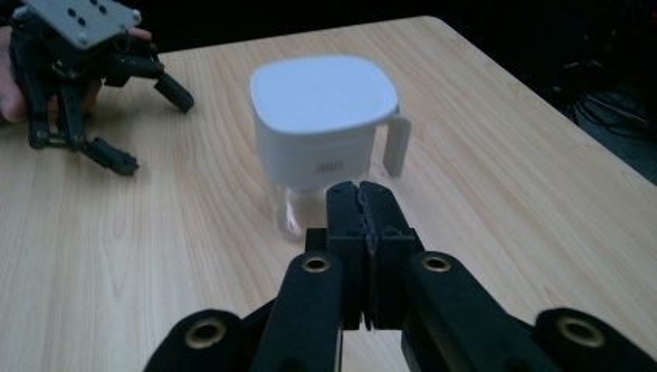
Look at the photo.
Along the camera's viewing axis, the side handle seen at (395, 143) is 0.261 m out.
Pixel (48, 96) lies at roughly 0.274 m from the camera.
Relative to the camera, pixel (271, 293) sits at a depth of 0.243 m.
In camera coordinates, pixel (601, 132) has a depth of 1.410 m.
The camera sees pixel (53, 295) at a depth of 0.233 m.
